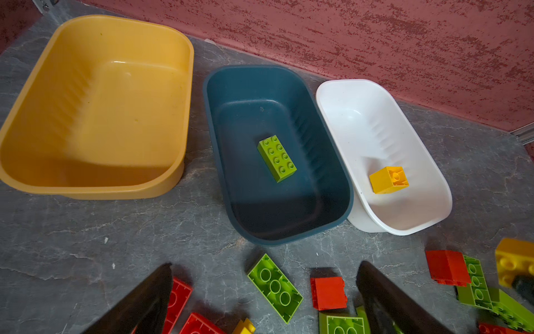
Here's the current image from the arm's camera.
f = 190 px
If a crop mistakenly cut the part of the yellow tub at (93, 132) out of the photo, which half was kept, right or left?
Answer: right
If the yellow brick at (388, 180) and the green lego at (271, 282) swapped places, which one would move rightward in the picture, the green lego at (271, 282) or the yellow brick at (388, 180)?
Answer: the green lego
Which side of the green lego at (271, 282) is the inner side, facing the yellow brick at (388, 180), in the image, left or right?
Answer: right
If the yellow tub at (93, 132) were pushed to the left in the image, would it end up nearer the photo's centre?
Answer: no
